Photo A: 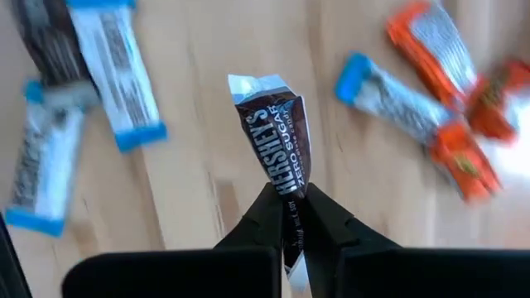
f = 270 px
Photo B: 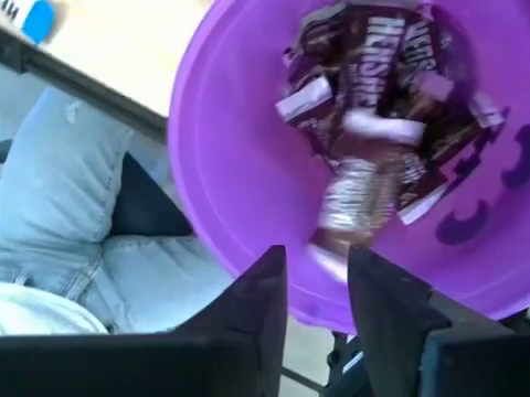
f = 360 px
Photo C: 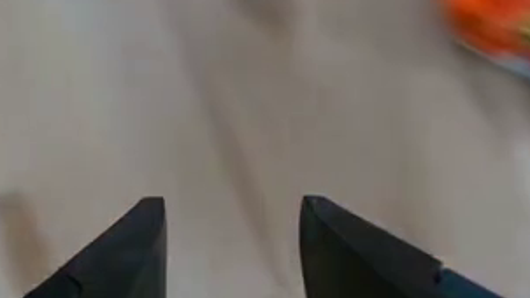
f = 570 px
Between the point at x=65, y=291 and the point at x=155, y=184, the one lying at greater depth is the point at x=155, y=184.
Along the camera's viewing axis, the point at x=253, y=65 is 187 mm out.
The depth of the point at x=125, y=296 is 66 mm.
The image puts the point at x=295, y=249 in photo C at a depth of 192 mm.
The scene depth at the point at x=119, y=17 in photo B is 233 mm.
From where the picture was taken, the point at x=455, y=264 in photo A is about 35 mm away.
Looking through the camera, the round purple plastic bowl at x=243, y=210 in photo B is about 165 mm away.
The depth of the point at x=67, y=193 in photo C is 189 mm.
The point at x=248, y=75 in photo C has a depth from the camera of 187 mm.
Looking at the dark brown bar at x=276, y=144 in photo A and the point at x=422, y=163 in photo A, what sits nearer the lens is the dark brown bar at x=276, y=144 in photo A.
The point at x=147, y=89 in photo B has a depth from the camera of 254 mm.
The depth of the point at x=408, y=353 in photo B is 63 mm.
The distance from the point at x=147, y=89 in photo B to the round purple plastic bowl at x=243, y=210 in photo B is 140 mm.
